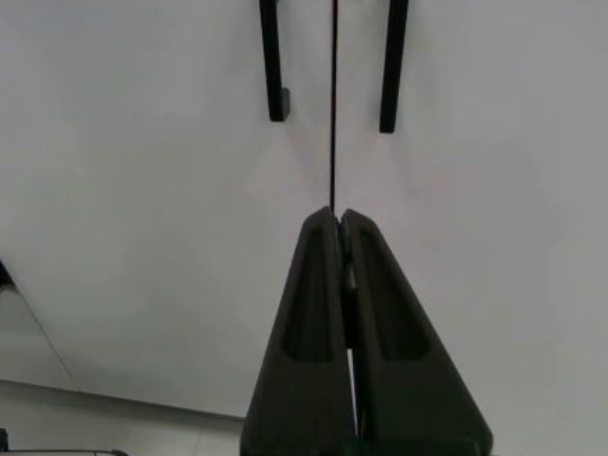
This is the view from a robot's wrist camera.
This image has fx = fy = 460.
<question>Can you tell how far the point at <573, 166> is from the camera, in inches?</question>
<answer>12.1 inches</answer>
<question>What's farther from the viewpoint: the cabinet doors @ <534, 193> or the point at <463, 318>?</question>
<answer>The point at <463, 318></answer>
<question>How much further from the camera does the point at <257, 159> appear to be than the point at <339, 84>, in inches?</question>
<answer>2.1 inches</answer>
<question>Say which is more distant from the camera: the point at <43, 339> or the point at <491, 122>.</question>
<answer>The point at <43, 339></answer>
